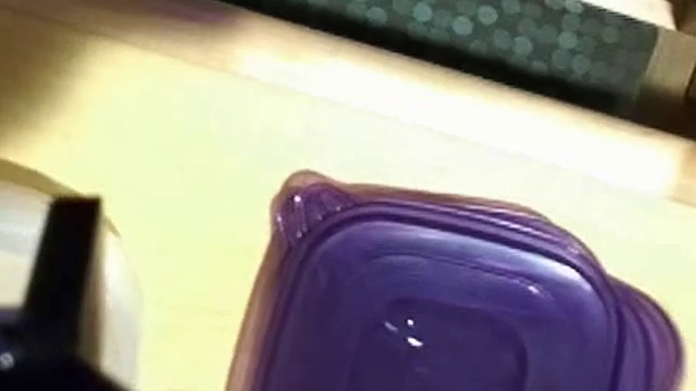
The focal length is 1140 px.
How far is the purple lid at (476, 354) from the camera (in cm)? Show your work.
Actual span ≈ 20.8 cm
Endpoints: (245, 318), (678, 386)
Apparent span = √((678 − 245)² + (386 − 318)²) = 438 px
Depth = focal length × actual span / apparent span = 1140 × 20.8 / 438 = 54.1 cm
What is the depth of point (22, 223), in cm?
47.2
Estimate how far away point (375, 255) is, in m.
0.50
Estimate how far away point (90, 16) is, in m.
0.52
